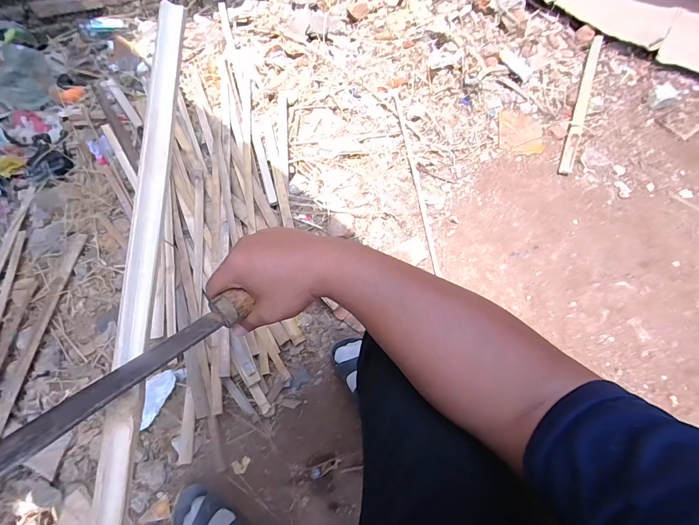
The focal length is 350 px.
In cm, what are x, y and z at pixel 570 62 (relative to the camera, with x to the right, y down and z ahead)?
(72.8, -65.8, 119.7)

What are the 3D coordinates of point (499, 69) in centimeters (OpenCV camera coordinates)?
(48.0, -61.4, 115.4)

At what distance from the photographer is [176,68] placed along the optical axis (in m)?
0.367

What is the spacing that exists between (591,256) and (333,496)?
0.811 metres

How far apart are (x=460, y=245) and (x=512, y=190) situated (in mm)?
244

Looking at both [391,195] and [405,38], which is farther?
[405,38]

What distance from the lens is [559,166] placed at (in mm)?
1007

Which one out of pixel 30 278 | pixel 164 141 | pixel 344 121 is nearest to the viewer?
pixel 164 141

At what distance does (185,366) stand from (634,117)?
1448 mm

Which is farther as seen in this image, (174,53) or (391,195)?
(391,195)

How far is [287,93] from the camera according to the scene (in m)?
1.071

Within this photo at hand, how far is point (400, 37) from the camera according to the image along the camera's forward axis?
3.917ft

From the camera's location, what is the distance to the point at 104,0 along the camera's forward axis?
1149 mm

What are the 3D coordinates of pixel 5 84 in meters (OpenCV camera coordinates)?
(-1.016, -0.523, 1.033)

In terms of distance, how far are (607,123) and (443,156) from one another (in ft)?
1.738

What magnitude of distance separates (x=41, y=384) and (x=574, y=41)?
1808 millimetres

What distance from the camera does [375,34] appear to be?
3.938 feet

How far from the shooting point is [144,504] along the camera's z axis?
0.652 meters

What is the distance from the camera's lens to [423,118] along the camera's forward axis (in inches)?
41.69

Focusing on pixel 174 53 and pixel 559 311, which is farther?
pixel 559 311

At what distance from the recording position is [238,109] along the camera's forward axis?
1.037 metres

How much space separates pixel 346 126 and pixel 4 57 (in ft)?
3.439

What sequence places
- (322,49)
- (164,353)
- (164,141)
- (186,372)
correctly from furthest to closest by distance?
(322,49), (186,372), (164,141), (164,353)
